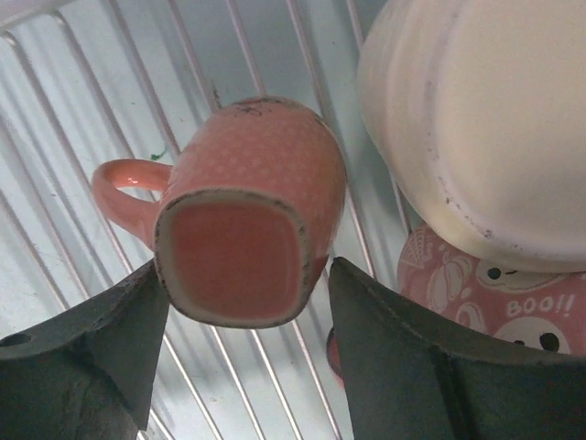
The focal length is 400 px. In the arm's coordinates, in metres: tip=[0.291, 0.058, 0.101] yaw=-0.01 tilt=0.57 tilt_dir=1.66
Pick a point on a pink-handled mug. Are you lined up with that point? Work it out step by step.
Pink-handled mug: at (237, 229)
Where the gripper would land: (249, 264)
Error right in the image ≈ -0.001 m
Error up in the image ≈ 0.026 m
Image right, in the arm's axes = (cos(yaw), sin(yaw)) = (cos(-0.01), sin(-0.01)) = (1.000, -0.010)
Image up, in the arm's axes = (-sin(yaw), cos(yaw)) = (0.010, 1.000)
Move = error right × image right + error up × image up = -0.001 × (1.000, -0.010) + 0.026 × (0.010, 1.000) = (-0.001, 0.026) m
New position = tip + move = (0.291, 0.058) + (-0.001, 0.026) = (0.290, 0.084) m
Distance to move = √((-0.001)² + 0.026²) = 0.026 m
Lined up (within 0.02 m)? 0.026 ≥ 0.02, so no
